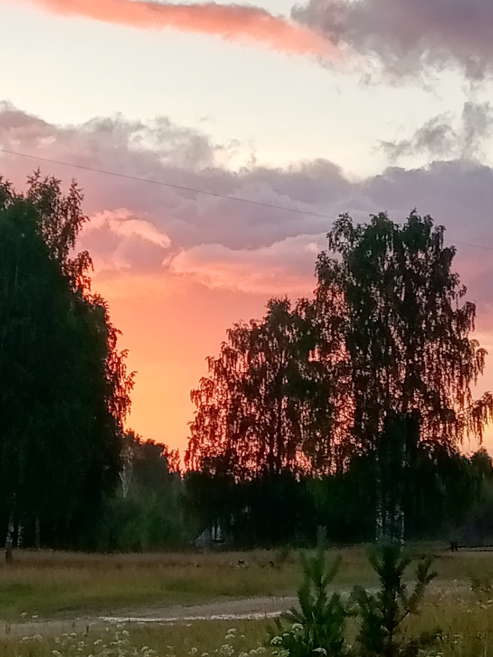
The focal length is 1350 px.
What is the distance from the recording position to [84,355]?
1587 inches

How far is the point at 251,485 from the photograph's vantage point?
69.7 meters

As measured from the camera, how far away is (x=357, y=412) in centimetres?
5112

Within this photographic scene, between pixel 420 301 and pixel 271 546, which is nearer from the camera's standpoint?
pixel 420 301

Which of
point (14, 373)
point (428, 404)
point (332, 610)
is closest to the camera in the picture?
point (332, 610)

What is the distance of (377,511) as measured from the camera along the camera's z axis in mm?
51788

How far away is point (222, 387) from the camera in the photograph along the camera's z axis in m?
71.7

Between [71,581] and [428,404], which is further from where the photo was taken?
[428,404]

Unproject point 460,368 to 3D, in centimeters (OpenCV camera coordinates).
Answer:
(803, 151, 5120)

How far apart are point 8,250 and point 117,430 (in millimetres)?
13026

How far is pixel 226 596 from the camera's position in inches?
1171

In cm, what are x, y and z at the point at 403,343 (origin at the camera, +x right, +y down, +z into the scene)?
(592, 56, 5122)

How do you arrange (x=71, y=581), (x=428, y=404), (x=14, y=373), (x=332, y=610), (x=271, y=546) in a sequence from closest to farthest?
(x=332, y=610), (x=71, y=581), (x=14, y=373), (x=428, y=404), (x=271, y=546)

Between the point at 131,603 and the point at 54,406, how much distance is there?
12032mm

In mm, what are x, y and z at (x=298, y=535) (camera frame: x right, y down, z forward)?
(2544, 10078, 65661)

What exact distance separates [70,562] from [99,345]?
849 centimetres

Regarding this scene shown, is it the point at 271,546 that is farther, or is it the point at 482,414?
the point at 271,546

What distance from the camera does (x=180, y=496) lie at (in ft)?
241

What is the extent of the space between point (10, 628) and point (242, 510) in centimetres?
5142

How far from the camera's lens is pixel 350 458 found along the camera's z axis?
51.4 m

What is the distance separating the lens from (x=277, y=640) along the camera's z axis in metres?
11.8

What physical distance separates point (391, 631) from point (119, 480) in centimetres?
4074

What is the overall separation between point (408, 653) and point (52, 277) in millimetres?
28895
